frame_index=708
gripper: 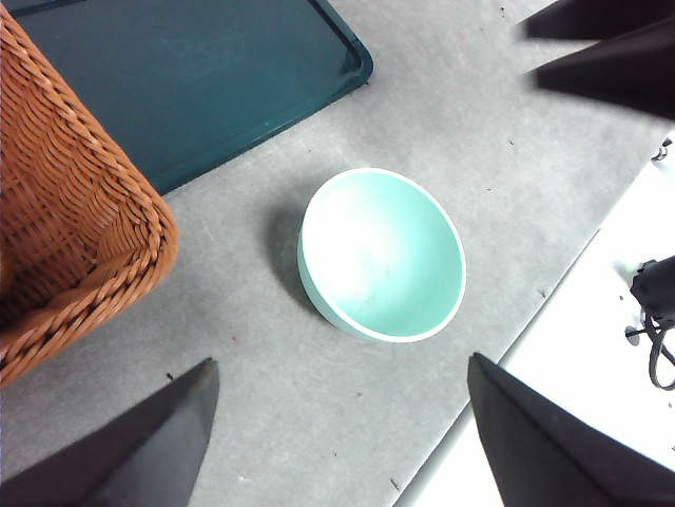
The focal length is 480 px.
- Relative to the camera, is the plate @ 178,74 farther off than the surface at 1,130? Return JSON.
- {"answer": true}
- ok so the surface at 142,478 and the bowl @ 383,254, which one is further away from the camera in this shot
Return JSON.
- {"answer": "bowl @ 383,254"}
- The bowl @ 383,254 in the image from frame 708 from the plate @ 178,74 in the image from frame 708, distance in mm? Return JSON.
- {"answer_mm": 202}
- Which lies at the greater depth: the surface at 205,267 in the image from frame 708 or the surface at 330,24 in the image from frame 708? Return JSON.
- {"answer": "surface at 330,24 in the image from frame 708"}
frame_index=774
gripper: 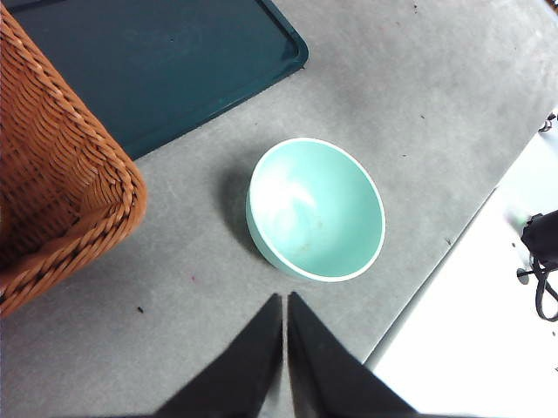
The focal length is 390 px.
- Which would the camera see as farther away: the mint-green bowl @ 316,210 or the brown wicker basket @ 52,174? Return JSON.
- {"answer": "mint-green bowl"}
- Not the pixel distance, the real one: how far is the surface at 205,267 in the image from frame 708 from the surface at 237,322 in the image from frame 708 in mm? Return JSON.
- {"answer_mm": 42}
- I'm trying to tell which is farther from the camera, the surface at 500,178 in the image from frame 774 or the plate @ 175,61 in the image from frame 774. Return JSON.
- {"answer": "surface at 500,178 in the image from frame 774"}
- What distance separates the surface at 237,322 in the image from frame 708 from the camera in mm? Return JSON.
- {"answer_mm": 308}
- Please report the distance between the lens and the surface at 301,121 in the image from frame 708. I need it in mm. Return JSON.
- {"answer_mm": 388}
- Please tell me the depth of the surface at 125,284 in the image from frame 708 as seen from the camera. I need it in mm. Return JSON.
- {"answer_mm": 229}
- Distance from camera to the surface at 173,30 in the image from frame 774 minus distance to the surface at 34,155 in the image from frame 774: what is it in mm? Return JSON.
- {"answer_mm": 99}
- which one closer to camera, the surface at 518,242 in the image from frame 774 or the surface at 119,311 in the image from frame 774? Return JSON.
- {"answer": "surface at 119,311 in the image from frame 774"}
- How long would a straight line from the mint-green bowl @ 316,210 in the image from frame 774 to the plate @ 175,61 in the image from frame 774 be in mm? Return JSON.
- {"answer_mm": 188}
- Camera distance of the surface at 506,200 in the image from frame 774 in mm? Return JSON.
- {"answer_mm": 502}
